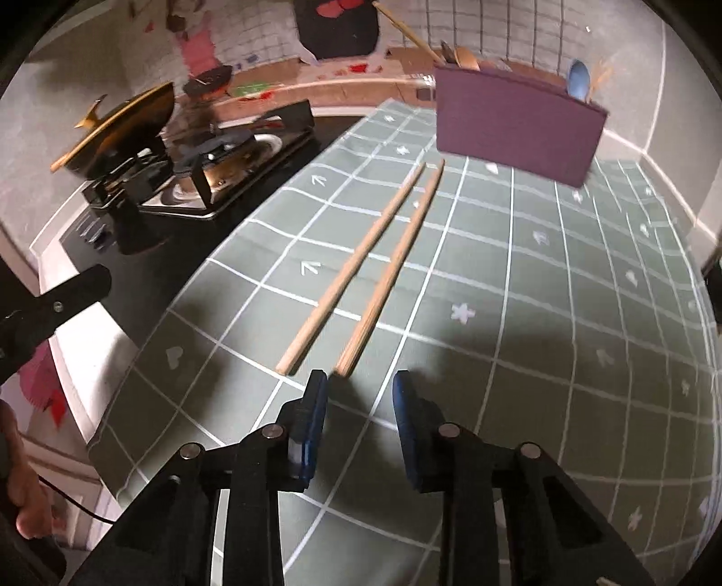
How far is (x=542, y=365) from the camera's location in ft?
0.408

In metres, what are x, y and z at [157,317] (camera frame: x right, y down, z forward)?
(-0.155, 0.008, 0.172)

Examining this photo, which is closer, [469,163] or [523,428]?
[523,428]

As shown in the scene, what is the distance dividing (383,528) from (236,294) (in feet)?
0.526

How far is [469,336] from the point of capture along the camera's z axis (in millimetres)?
141

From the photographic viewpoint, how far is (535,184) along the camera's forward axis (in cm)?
22.2

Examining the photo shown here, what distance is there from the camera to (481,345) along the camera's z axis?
13.7 cm

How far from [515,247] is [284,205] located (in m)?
0.187

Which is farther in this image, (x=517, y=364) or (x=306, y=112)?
(x=306, y=112)

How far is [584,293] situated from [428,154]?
213 millimetres

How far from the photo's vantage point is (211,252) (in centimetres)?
20.3

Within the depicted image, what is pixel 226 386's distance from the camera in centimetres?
13.7

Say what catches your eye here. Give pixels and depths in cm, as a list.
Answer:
- purple box (515, 122): 19.8 cm
- green checked mat (542, 316): 14.1 cm
- chopsticks (392, 273): 17.1 cm

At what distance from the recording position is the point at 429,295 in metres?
0.159

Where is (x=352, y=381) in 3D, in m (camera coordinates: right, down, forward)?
(-0.004, 0.037, 0.135)

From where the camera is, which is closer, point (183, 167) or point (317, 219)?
point (317, 219)

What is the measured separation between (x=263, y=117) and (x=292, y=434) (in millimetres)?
364

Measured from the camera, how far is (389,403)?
0.414 feet
